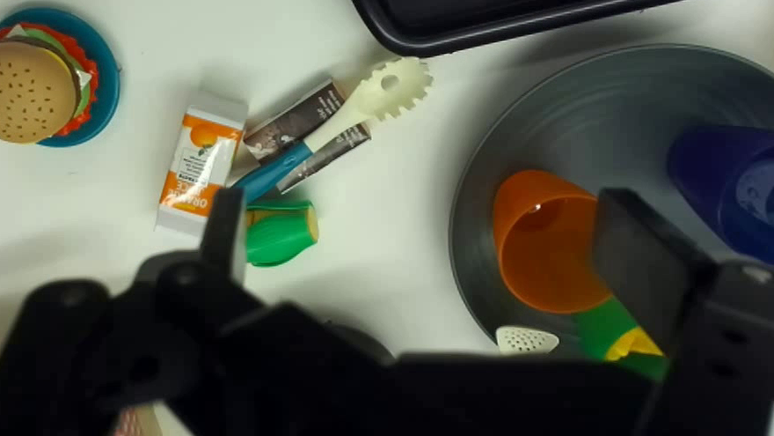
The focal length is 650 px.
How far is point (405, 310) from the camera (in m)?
0.502
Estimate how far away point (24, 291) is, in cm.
51.0
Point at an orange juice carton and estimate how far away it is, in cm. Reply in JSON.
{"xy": [201, 158], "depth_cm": 41.7}
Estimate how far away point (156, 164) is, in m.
0.472
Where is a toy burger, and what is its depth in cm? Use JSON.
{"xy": [40, 76], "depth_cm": 39.0}
